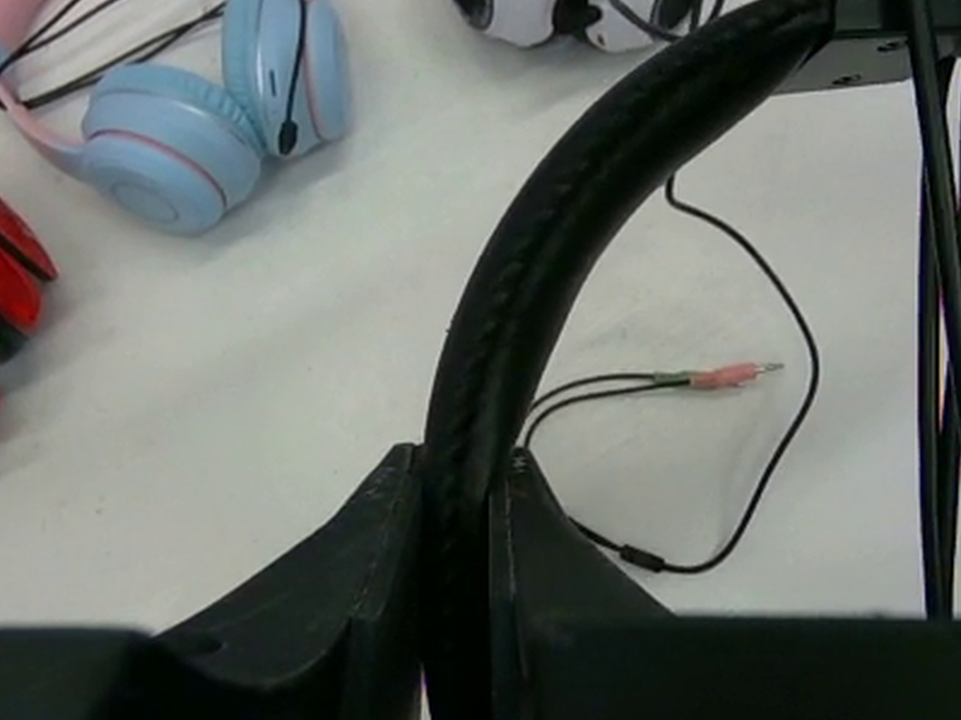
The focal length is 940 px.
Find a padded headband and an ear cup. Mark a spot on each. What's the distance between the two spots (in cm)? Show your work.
Padded headband: pixel (675, 104), depth ~ 13.0 cm
Ear cup: pixel (172, 148), depth ~ 42.0 cm
Difference across the image ~ 18.1 cm
Depth difference = 42.0 - 13.0 = 29.0 cm
Distance = sqrt(difference across the image**2 + depth difference**2) = sqrt(18.1**2 + 29.0**2) = 34.2 cm
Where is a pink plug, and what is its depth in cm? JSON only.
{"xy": [740, 374], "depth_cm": 48.8}
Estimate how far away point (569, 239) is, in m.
0.126
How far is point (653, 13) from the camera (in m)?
0.481
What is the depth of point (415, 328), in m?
0.481
